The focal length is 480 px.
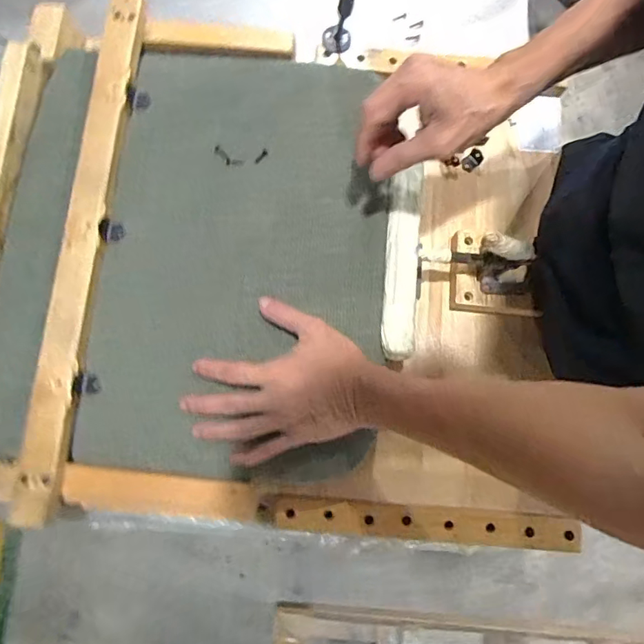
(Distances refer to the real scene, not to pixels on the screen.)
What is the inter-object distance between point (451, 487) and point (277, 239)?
307 millimetres

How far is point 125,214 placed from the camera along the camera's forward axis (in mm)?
471

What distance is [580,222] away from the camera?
0.42 m

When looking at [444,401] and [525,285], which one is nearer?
[444,401]

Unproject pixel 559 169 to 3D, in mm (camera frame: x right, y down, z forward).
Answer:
(278, -178, 564)

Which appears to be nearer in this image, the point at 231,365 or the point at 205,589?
the point at 231,365

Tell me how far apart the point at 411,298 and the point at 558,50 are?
0.749ft

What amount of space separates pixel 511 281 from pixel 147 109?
42.0 cm

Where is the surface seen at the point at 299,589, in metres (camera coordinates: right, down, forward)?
(-0.054, 0.649, 1.172)

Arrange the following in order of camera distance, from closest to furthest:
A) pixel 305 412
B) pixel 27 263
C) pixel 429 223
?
1. pixel 305 412
2. pixel 27 263
3. pixel 429 223

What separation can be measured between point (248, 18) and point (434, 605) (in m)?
1.24

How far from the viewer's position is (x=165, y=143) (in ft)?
1.61

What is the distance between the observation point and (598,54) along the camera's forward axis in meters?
0.37

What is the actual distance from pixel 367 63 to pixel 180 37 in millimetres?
212

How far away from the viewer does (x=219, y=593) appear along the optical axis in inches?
44.92

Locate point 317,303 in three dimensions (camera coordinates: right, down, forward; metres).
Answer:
(-0.004, -0.018, 0.462)

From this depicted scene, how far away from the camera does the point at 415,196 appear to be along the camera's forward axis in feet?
1.57

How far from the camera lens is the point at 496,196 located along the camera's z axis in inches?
21.86

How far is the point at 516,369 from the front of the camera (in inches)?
20.12

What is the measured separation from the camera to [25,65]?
50.7 centimetres

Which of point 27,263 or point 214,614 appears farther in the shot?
point 214,614

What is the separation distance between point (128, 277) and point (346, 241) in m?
0.21

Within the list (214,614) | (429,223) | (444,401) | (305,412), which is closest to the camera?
(444,401)
